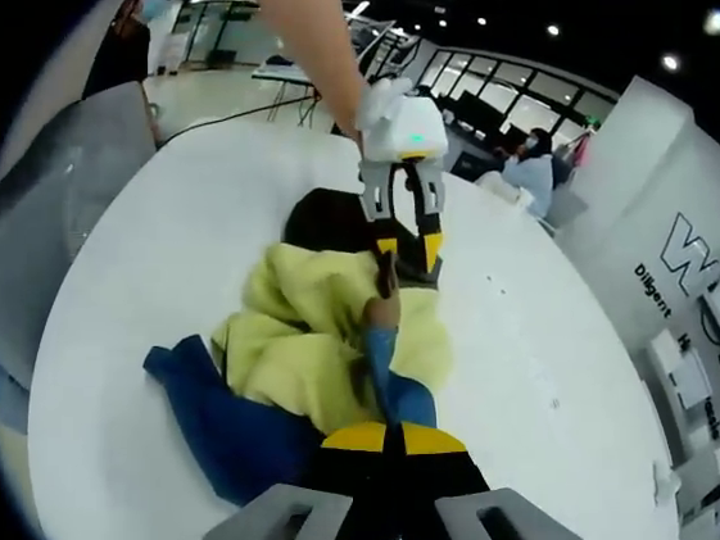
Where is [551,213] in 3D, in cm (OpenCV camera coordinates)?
(151.3, -50.2, 177.5)

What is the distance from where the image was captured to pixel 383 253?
0.948ft

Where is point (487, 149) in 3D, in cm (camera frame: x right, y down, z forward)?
(109.4, -111.5, 208.4)

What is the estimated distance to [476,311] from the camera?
1.119 ft

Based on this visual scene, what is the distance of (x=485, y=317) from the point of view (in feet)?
1.108

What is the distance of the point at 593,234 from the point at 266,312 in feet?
8.596

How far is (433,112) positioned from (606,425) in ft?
1.783

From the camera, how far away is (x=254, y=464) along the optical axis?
11.9cm

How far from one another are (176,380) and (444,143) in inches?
10.88

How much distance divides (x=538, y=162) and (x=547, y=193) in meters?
0.251

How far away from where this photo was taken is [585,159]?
171.6 centimetres

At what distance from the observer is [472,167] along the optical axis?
2.066 metres

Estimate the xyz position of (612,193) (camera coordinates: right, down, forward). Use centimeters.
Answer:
(211.3, -75.4, 151.1)

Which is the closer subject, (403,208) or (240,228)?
(240,228)

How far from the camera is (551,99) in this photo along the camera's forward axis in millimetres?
2648

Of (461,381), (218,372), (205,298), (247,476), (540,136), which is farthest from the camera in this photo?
(540,136)

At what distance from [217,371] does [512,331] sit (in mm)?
366

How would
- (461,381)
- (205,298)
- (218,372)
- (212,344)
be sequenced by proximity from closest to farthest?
(218,372)
(212,344)
(205,298)
(461,381)

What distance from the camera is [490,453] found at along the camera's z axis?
0.194 meters

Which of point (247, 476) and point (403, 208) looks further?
point (403, 208)

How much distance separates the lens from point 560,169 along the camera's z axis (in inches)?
72.64

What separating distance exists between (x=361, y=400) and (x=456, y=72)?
6.632 metres
